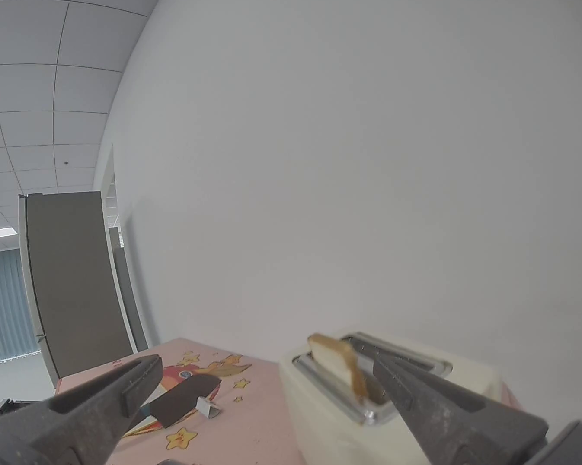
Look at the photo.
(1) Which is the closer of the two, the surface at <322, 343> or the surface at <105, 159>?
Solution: surface at <322, 343>
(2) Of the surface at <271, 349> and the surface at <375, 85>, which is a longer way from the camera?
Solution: surface at <271, 349>
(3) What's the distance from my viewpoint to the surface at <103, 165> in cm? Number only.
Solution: 197.6
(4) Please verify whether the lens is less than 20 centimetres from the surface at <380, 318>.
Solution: No
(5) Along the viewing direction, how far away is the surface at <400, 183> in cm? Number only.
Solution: 34.0
